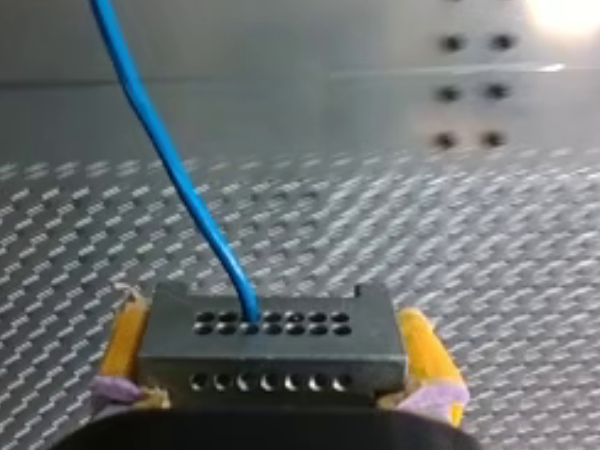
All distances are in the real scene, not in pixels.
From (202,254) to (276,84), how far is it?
12.5 centimetres

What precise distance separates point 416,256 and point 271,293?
10.3cm

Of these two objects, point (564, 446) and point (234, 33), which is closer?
point (234, 33)

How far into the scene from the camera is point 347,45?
0.458 metres

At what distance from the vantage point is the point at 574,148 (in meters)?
0.486

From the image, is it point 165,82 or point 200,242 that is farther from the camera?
point 200,242

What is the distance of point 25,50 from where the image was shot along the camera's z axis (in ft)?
1.483

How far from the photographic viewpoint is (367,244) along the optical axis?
0.503 meters

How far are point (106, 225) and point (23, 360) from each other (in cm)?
12.3

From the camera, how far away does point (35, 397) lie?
53.3cm

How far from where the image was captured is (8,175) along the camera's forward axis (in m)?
0.478

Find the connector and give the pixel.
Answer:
[269, 347]

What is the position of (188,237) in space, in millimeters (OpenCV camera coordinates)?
(-76, 8, 497)

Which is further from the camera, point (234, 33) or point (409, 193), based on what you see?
point (409, 193)

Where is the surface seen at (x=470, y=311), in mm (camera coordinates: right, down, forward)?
(119, 60, 523)

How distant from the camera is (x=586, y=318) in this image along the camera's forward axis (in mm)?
528

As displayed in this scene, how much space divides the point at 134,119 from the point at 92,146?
0.109 feet

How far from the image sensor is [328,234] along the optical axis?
1.641 ft
